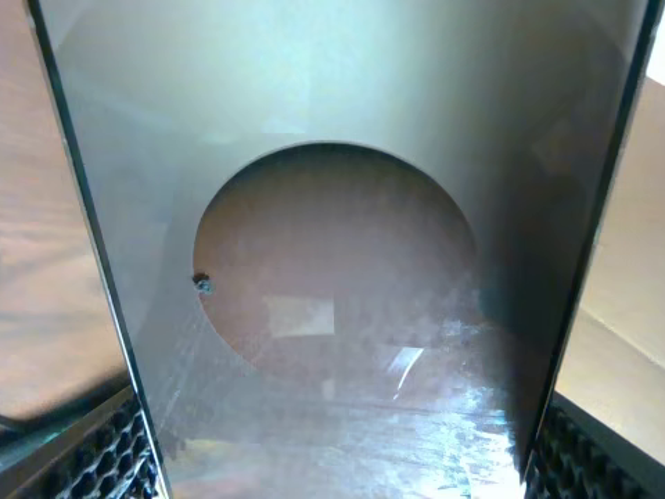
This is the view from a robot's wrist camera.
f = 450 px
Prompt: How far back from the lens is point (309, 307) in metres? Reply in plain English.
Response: Looks like 0.077 m.

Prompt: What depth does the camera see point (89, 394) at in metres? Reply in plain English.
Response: Looks like 0.473 m.

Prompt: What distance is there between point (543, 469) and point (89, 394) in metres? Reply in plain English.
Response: approx 0.502 m

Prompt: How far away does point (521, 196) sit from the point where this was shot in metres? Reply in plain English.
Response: It's roughly 0.065 m from the lens.

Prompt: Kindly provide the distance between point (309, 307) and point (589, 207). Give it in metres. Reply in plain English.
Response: Approximately 0.046 m.

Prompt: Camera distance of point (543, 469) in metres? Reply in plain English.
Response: About 0.078 m from the camera.

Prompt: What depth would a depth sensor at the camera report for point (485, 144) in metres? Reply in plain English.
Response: Close to 0.062 m.

